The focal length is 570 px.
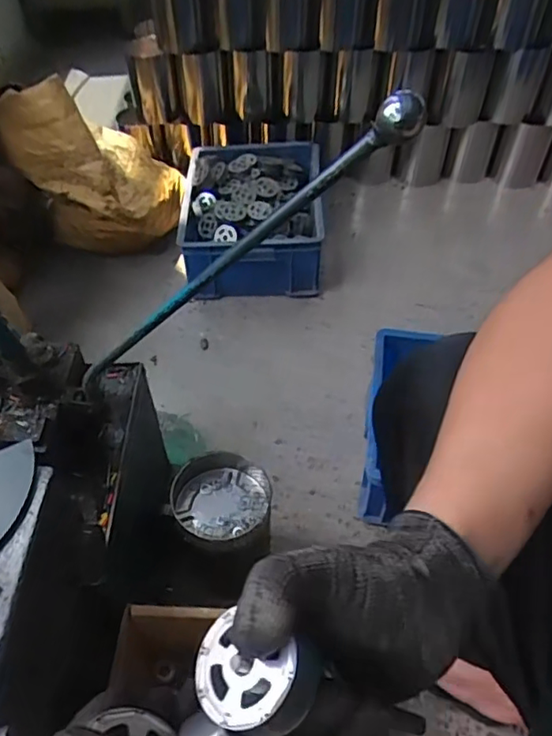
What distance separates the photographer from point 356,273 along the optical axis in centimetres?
137.2

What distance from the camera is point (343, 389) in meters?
1.11

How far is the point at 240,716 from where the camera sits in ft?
0.75

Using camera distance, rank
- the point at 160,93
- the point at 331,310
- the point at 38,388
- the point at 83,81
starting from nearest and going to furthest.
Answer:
the point at 38,388
the point at 331,310
the point at 160,93
the point at 83,81

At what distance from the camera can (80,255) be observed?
1385mm

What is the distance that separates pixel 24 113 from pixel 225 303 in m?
0.53

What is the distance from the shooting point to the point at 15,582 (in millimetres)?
395

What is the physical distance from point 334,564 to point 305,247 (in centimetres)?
99.5

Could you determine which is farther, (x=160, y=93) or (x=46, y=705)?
(x=160, y=93)

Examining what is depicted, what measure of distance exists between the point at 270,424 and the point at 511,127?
103.4 centimetres

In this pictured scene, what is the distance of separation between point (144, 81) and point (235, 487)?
117.7 cm

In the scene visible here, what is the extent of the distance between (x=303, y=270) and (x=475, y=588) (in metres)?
1.01

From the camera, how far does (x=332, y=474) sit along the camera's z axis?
98.7cm

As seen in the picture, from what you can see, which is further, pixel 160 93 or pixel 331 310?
pixel 160 93

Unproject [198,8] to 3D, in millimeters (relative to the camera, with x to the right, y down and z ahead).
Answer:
(-177, -802, 1325)

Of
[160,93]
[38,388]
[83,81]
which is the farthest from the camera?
[83,81]

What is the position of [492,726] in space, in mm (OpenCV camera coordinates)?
(273, 457, 727)

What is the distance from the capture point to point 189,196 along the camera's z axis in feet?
4.23

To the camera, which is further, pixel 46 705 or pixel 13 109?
pixel 13 109

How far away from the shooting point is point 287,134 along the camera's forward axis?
1490mm

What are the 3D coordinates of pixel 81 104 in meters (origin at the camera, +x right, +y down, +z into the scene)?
(-0.776, -1.044, 2.290)

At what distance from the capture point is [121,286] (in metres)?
1.33

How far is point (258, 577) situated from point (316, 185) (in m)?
0.26
